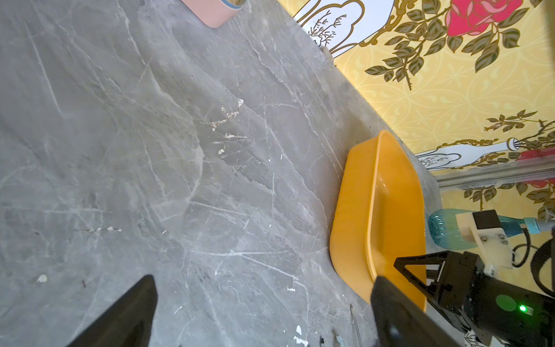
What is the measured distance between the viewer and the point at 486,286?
0.304 m

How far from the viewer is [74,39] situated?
16.9cm

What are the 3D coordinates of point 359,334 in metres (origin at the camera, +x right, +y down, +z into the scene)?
(0.111, 0.205, 0.352)

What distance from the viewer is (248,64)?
0.993 ft

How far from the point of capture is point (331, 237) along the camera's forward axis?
0.338m

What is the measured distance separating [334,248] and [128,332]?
11.19 inches

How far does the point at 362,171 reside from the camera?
36.6 cm

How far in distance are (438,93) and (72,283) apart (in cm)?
68.1

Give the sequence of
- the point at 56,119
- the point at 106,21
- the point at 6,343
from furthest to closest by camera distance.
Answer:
1. the point at 106,21
2. the point at 56,119
3. the point at 6,343

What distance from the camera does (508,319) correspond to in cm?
28.0

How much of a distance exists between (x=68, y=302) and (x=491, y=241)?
457mm

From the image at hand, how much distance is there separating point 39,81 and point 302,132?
11.44 inches

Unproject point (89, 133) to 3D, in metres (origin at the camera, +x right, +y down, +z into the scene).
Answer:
(-0.142, -0.028, 0.167)

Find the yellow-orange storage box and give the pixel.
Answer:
(378,205)

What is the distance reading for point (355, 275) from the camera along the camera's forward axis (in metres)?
0.313

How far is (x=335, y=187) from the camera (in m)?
0.388

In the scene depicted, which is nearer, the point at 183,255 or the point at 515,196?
the point at 183,255

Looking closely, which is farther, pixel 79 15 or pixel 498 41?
pixel 498 41
